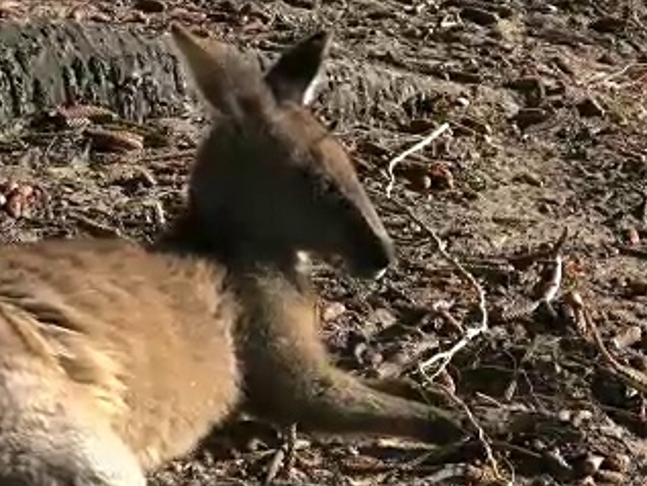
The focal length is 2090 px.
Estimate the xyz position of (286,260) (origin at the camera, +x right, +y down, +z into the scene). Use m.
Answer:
(-0.11, 0.05, 6.09)

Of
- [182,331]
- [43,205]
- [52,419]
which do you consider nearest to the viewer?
[52,419]

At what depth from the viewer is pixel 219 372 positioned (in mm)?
5550

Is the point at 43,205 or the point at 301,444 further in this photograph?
the point at 43,205

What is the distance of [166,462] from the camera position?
540cm

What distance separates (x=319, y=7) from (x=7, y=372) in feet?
16.5

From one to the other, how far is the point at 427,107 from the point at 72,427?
412 cm

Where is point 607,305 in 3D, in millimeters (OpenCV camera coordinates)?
(906, 199, 6698)

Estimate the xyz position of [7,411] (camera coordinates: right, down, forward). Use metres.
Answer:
(-0.66, 0.35, 4.35)

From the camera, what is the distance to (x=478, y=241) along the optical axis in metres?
7.18

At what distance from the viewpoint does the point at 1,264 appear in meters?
5.19

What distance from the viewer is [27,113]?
7732mm

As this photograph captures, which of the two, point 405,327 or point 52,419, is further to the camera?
point 405,327

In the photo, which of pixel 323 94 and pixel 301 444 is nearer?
pixel 301 444

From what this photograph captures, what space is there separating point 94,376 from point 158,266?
699 mm

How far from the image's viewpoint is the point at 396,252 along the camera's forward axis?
689 cm

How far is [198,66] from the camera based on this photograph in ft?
20.2

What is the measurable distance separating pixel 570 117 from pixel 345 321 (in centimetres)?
231

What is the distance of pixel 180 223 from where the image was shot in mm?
6196

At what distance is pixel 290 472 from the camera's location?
5.47m

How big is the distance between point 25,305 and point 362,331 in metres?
1.61

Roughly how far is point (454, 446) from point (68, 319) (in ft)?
3.72

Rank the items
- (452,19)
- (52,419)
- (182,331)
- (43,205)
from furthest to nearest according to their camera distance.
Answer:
1. (452,19)
2. (43,205)
3. (182,331)
4. (52,419)
